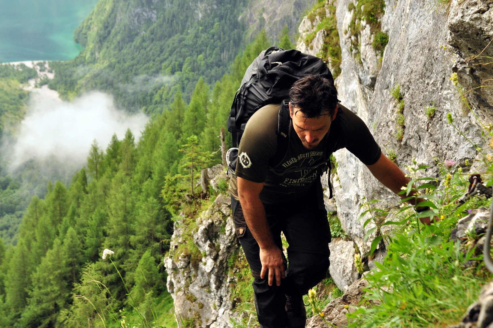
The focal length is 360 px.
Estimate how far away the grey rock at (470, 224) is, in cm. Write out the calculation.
Edge pixels: (451, 232), (488, 223)
True size ≈ 21.5 cm
Size in pixels = √((488 − 451)² + (232 − 223)²) = 38 px
Depth = focal length × true size / size in pixels = 360 × 21.5 / 38 = 203.7 cm
